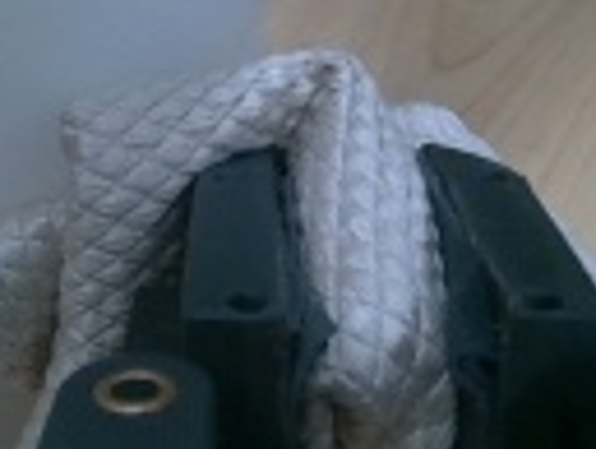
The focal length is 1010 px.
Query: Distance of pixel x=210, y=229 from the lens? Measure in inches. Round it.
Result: 3 in.
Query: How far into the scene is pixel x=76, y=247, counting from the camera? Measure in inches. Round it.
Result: 4 in.
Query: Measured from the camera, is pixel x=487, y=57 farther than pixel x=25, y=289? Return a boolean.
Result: True
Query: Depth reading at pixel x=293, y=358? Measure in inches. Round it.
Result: 3 in.
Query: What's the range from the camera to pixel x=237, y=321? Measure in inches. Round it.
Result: 3 in.
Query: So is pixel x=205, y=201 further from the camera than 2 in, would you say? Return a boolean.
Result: True
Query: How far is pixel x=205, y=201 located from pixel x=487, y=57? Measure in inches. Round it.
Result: 6 in.
